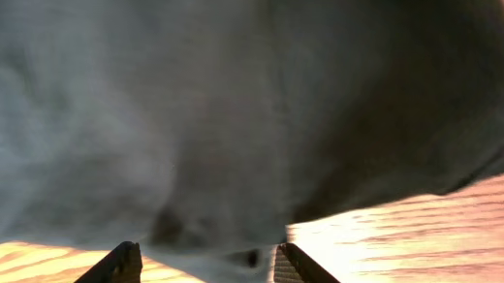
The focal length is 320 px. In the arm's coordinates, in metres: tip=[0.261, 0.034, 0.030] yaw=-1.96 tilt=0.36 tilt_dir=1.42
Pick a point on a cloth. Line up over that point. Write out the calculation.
Cloth: at (290, 56)
Going straight down, the gripper lands at: (242, 180)
Error right in the image ≈ 0.013 m
Error up in the image ≈ 0.052 m
Image right, in the arm's axes = (cos(yaw), sin(yaw)) = (cos(-1.96), sin(-1.96)) = (-0.379, -0.925)
Image up, in the arm's axes = (-sin(yaw), cos(yaw)) = (0.925, -0.379)
Move = error right × image right + error up × image up = 0.013 × (-0.379, -0.925) + 0.052 × (0.925, -0.379) = (0.043, -0.032) m
Target = tip + move = (0.261, 0.034) + (0.043, -0.032) = (0.304, 0.002) m
Length of the move = √(0.043² + (-0.032)²) = 0.054 m
Lined up already (within 0.02 m)? 0.054 ≥ 0.02, so no
